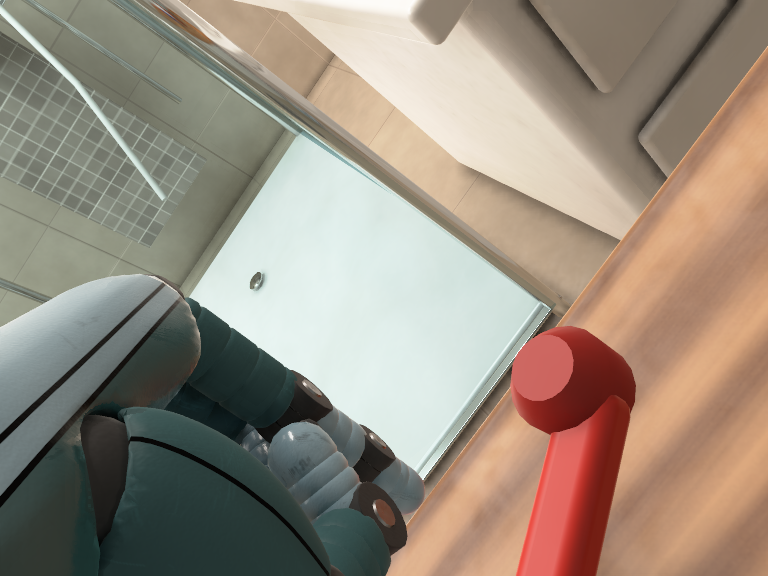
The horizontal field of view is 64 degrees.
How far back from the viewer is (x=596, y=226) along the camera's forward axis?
128.0 cm

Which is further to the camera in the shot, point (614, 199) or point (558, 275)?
point (558, 275)

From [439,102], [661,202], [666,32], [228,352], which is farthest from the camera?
[439,102]

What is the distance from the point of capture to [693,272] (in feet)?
1.046

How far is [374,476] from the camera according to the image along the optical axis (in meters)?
0.140

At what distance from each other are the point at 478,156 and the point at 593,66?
682 mm

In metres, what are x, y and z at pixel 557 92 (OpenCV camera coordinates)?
(0.220, -0.248, 0.778)

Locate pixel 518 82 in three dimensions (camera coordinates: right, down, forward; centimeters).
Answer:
(16.9, -25.8, 76.9)

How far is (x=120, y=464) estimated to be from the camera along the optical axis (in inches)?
2.90

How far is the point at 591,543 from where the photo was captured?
17.7 centimetres

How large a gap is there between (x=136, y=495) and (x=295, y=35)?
2.745 meters

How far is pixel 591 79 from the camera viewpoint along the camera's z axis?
0.776 metres

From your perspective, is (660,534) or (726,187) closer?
(660,534)

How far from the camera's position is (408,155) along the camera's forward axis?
1.963m

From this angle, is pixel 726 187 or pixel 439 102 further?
pixel 439 102

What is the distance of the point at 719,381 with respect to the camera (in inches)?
11.35

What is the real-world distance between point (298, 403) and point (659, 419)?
23.3 cm

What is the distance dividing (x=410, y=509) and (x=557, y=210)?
4.503 feet

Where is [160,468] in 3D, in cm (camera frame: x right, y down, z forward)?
(-2.7, 2.2, 7.4)

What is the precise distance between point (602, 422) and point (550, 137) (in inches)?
30.51

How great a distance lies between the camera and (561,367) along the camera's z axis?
18.9 cm

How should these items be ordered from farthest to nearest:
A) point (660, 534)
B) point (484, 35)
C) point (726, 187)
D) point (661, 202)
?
point (484, 35)
point (661, 202)
point (726, 187)
point (660, 534)

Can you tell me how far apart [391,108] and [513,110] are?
133.3cm
